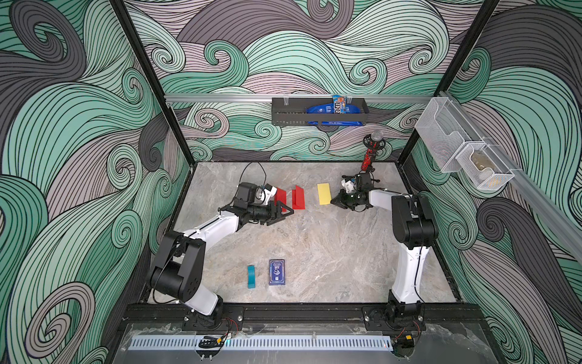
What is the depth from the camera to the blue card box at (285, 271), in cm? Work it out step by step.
Opposite edges: (285, 258), (285, 284)
True size ≈ 9.3 cm
Size in the image = 284 - 258 = 26 px
Focal length ≈ 220 px
Distance from the camera = focal length * true size / size in the image = 220 * 9.3 / 26 = 78.7 cm
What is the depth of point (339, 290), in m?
0.81
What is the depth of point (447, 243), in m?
0.93
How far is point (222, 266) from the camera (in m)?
0.87
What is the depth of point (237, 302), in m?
0.79
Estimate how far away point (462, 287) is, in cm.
84.7
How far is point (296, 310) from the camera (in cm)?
77.0
